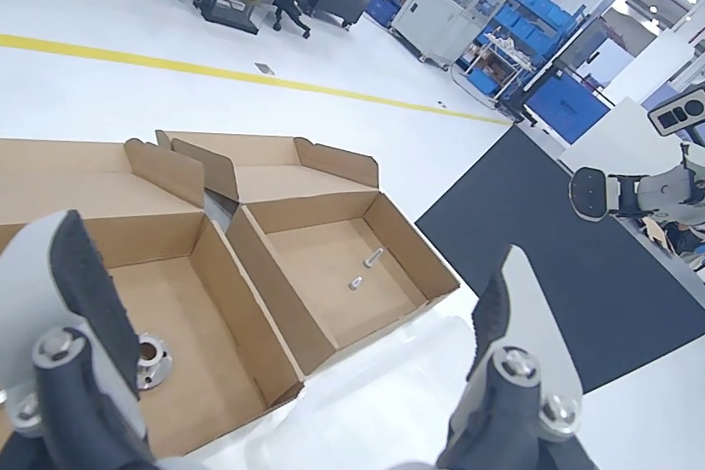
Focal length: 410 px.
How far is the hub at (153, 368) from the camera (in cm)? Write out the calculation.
Real span ≈ 4.6 cm
Edge pixels: (153, 388), (155, 336)
Span in pixels = √((155 - 153)² + (388 - 336)²) = 52 px
Depth = focal length · real span / span in pixels = 410 · 4.6 / 52 = 36.3 cm
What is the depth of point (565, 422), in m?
0.078
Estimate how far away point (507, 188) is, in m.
1.245
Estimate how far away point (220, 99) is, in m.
2.270
